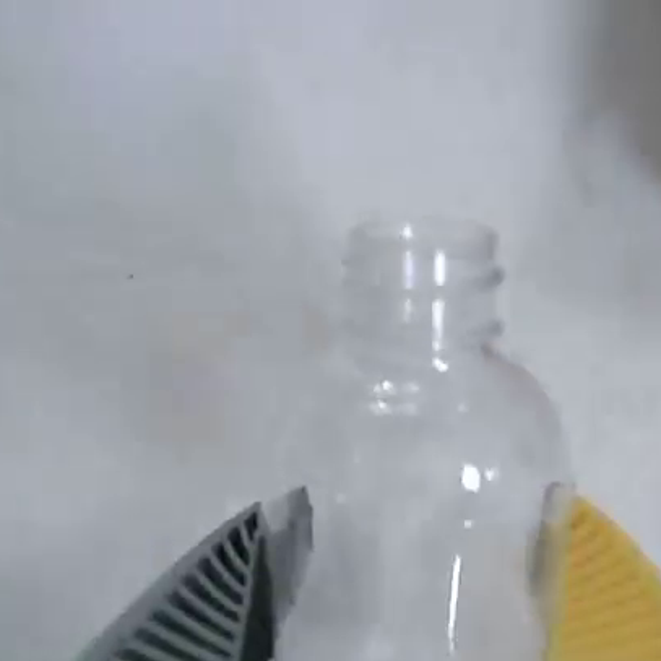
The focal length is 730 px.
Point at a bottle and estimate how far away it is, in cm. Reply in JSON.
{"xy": [410, 637], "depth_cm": 11.9}
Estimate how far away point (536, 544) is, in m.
0.129
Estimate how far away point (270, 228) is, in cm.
17.8
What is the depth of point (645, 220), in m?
0.173
